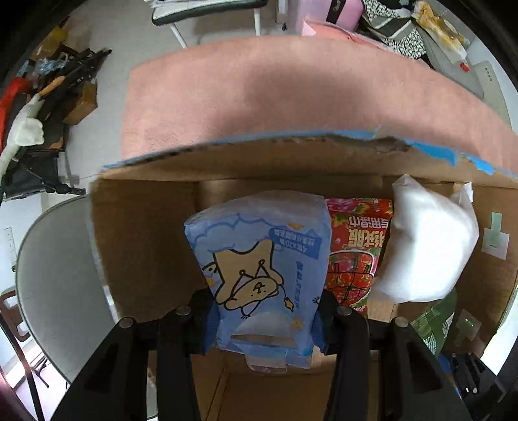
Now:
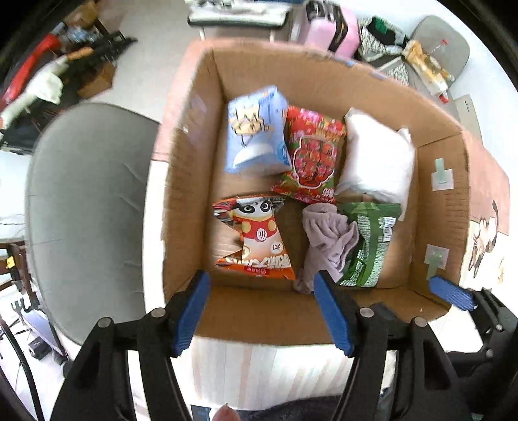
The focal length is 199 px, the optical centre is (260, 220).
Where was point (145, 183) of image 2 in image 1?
hidden
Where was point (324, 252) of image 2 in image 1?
hidden
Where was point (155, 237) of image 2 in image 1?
hidden
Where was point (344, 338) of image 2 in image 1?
on the gripper
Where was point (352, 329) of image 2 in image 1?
on the gripper
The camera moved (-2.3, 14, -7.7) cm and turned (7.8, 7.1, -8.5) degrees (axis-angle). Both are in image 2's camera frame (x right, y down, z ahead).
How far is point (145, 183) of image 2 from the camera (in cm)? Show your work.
Match in image 1: hidden, so can't triangulate
Depth ≈ 30.9 cm
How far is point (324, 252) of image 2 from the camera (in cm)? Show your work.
Match in image 1: hidden, so can't triangulate
Depth ≈ 20.4 cm
